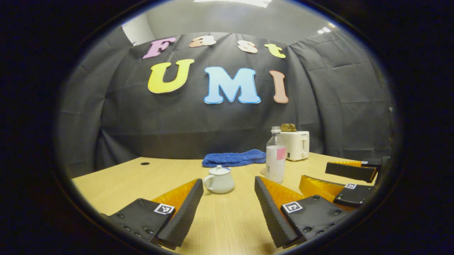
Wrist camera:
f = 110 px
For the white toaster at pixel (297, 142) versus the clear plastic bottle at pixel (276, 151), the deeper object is the white toaster.
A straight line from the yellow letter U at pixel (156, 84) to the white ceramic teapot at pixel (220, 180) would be seventy-nine centimetres long.
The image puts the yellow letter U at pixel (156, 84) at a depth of sixty-one centimetres.
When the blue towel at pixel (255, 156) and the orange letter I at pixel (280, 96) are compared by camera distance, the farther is the orange letter I.
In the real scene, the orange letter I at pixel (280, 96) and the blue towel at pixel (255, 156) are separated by fifty-one centimetres, point to point.
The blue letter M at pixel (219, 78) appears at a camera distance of sixty-eight centimetres.
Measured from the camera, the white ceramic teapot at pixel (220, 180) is twenty-six centimetres away.
